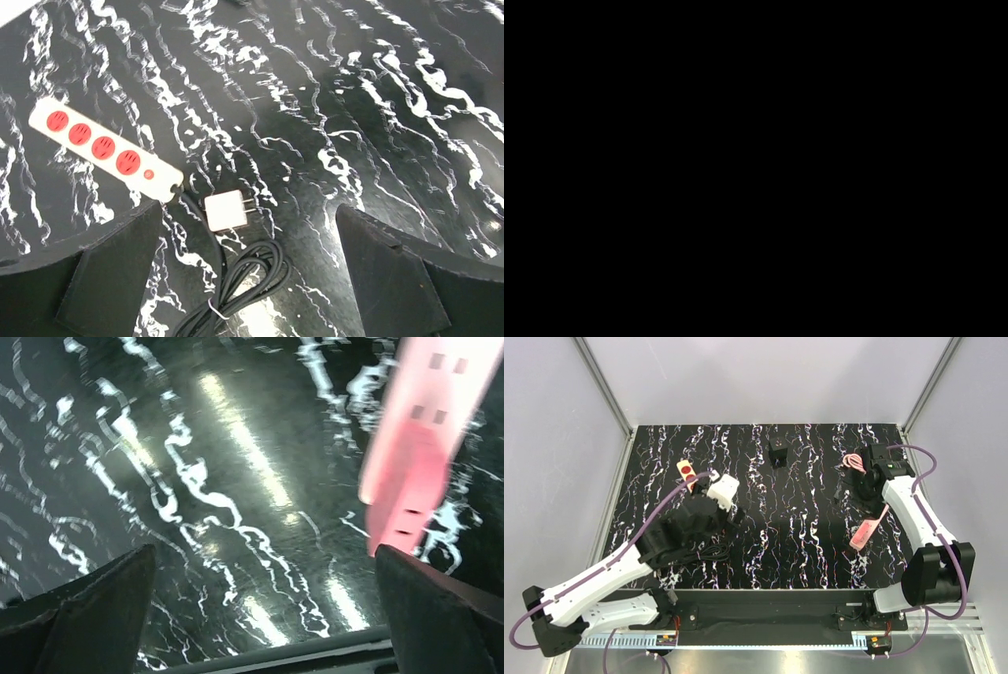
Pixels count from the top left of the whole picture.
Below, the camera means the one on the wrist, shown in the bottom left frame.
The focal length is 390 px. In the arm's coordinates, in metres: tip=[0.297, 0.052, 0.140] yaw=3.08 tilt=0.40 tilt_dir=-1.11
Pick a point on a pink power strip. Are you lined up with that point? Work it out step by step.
Pink power strip: at (451, 391)
Spot straight below the gripper: (305, 435)
Gap right in the image ≈ 0.081 m
Gap up in the image ≈ 0.040 m
Image right, in the arm's axes = (cos(yaw), sin(yaw)) = (cos(3.08), sin(3.08)) = (-0.998, 0.062)
Image up, in the arm's axes = (-sin(yaw), cos(yaw)) = (-0.062, -0.998)
Move = gap right × image right + gap up × image up = 0.081 × (-0.998, 0.062) + 0.040 × (-0.062, -0.998) = (-0.083, -0.035) m
Goal = tip + move = (0.297, 0.052) + (-0.083, -0.035) = (0.214, 0.017) m
Distance to move = √((-0.083)² + (-0.035)²) = 0.090 m
Lined up (within 0.02 m)? 0.090 ≥ 0.02, so no
